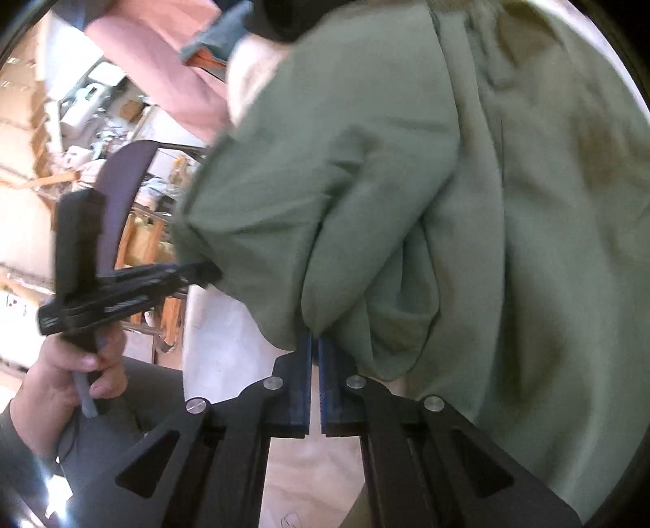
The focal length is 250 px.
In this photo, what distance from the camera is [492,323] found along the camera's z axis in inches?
3.42

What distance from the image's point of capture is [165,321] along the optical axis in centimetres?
133.3

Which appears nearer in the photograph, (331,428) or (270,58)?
(331,428)

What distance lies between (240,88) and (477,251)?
1.511 feet

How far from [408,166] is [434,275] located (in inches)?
2.02

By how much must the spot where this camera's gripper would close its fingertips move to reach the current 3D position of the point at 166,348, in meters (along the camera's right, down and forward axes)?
(-1.012, 0.492, 1.303)

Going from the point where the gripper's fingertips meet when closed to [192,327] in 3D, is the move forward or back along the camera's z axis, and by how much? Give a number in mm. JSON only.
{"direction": "forward", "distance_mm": 140}

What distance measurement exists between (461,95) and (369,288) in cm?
13.3

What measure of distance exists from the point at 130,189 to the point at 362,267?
0.766 m

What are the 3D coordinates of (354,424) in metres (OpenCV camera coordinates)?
(0.013, 0.051, 0.072)

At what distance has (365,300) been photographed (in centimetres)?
11.2

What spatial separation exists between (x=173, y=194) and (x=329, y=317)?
223.0 cm

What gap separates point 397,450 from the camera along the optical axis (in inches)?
2.11

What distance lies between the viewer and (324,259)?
0.108m

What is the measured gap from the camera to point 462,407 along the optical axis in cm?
8.8

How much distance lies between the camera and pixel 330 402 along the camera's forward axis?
0.264 ft

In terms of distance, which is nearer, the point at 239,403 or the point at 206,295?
the point at 239,403

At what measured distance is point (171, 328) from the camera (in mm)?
1282

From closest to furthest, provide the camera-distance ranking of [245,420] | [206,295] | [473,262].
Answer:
[245,420] → [473,262] → [206,295]

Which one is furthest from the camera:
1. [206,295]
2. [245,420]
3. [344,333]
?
[206,295]

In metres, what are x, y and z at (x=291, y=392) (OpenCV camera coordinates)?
(-0.009, 0.046, 0.086)

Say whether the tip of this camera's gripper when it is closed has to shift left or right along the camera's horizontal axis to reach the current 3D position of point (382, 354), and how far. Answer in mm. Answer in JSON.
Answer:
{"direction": "right", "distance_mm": 32}

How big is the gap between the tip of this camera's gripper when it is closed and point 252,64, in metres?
0.467

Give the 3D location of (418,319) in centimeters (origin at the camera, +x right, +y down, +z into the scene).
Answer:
(4.5, 2.1, 10.1)

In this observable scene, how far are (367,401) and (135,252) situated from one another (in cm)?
178.3

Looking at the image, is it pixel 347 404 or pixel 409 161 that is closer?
pixel 347 404

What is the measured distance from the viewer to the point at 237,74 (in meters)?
0.336
